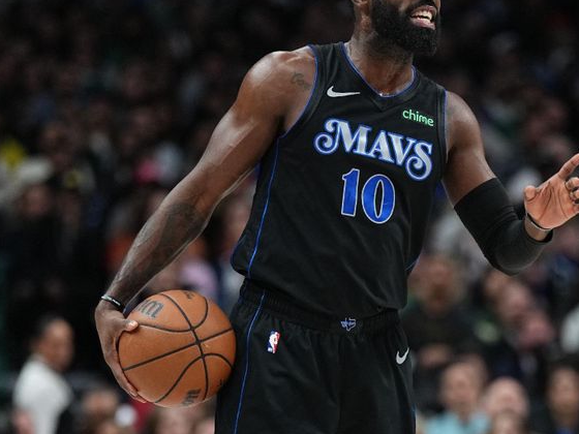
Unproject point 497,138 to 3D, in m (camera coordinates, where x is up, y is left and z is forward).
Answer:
(0.73, -1.96, 25.13)

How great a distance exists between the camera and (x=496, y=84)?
2636cm

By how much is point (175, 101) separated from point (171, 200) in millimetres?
16376

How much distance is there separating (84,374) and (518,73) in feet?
25.1

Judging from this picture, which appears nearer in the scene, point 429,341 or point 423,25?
point 423,25

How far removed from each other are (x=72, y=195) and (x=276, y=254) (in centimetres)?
1282

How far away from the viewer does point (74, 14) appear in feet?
86.6

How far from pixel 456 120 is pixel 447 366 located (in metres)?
9.21

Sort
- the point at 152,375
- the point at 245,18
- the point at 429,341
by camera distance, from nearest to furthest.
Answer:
the point at 152,375 → the point at 429,341 → the point at 245,18

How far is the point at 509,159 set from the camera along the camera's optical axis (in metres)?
24.5

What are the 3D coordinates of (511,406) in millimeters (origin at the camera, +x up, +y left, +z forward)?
(-1219, -1425, 17201)

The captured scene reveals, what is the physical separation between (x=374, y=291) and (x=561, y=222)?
2.20 feet

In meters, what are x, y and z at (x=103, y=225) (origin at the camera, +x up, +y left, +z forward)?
(-0.07, 1.49, 21.46)

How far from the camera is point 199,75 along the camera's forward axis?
25676mm

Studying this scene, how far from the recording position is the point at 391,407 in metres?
8.78

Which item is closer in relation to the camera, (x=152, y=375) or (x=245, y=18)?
(x=152, y=375)

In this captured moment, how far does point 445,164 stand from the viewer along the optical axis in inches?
360

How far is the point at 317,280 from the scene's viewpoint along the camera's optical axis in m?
8.55

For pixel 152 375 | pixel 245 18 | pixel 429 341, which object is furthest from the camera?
pixel 245 18

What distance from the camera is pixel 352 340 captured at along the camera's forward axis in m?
8.68

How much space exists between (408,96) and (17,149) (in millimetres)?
14357

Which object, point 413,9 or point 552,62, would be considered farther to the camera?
point 552,62

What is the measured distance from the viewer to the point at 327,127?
868 centimetres
